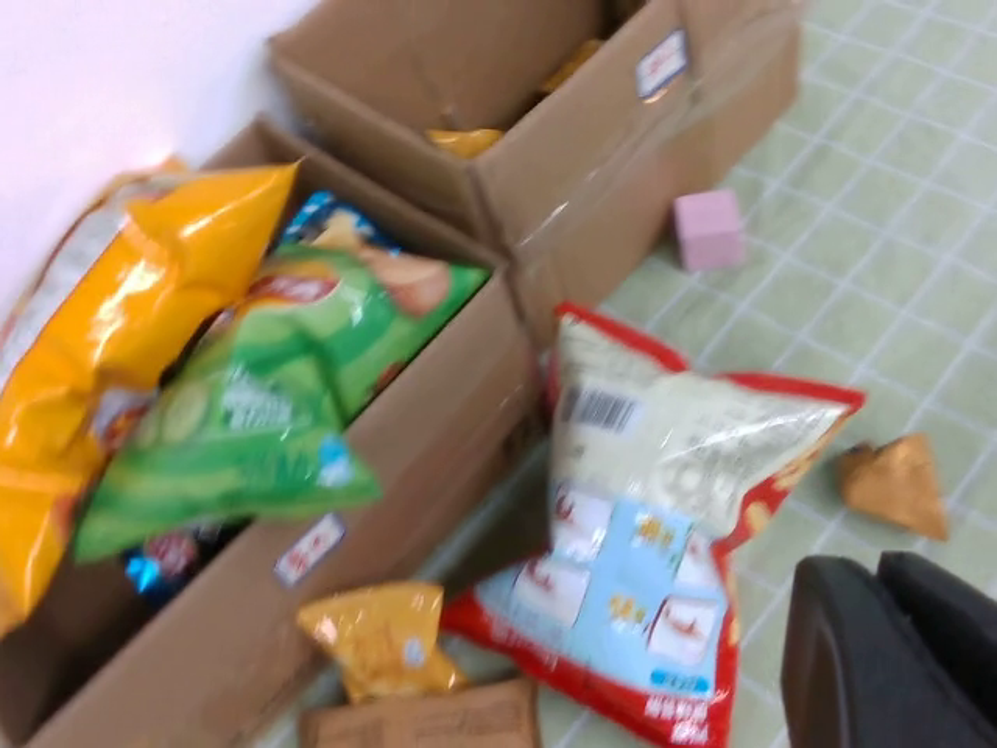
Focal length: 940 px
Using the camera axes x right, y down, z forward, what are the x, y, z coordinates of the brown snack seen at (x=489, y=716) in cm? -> (-0.1, 16.2, 46.5)
